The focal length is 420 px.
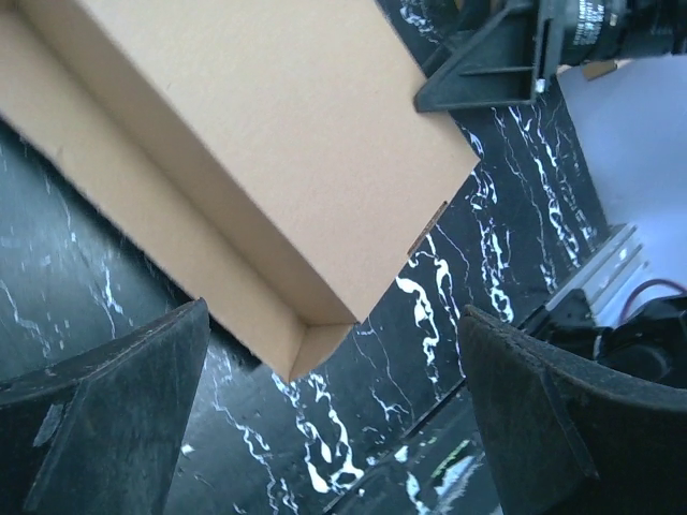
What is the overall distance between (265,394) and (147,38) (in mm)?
220

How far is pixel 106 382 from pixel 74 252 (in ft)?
0.60

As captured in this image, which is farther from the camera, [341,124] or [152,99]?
[341,124]

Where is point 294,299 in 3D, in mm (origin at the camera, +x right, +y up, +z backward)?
(-27, -26, -276)

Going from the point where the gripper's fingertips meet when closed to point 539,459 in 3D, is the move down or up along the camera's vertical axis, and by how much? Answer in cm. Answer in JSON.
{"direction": "down", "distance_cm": 2.3}

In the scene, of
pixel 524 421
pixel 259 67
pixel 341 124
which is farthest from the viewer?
pixel 341 124

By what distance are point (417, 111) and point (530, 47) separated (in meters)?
0.09

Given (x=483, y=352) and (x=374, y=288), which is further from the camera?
(x=374, y=288)

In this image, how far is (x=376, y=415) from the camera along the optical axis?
33.1 cm

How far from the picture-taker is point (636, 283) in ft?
1.99

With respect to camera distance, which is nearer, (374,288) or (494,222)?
(374,288)

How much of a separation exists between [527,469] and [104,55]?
0.25m

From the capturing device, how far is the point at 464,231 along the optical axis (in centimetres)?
41.5

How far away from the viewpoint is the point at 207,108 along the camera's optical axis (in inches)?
8.63

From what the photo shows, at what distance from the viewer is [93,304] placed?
23.5 cm

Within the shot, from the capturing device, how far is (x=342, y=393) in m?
0.32

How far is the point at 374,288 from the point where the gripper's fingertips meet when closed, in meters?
0.12

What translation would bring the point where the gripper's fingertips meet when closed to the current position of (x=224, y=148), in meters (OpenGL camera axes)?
(-0.057, 0.078, -0.073)

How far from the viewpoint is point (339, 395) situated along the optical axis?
0.32 m

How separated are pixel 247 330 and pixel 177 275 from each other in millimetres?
54

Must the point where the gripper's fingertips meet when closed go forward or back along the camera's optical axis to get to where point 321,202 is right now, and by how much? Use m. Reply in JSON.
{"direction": "forward", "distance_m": 0.102}

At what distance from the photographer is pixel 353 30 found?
28.4 centimetres

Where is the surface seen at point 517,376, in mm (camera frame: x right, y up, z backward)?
(43, -27, -98)

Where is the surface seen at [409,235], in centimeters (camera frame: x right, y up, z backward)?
(5.0, 1.7, -28.7)

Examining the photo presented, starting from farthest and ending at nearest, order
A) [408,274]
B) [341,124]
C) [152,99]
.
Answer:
[408,274] > [341,124] > [152,99]

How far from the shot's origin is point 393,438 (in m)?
0.34

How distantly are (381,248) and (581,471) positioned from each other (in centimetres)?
20.4
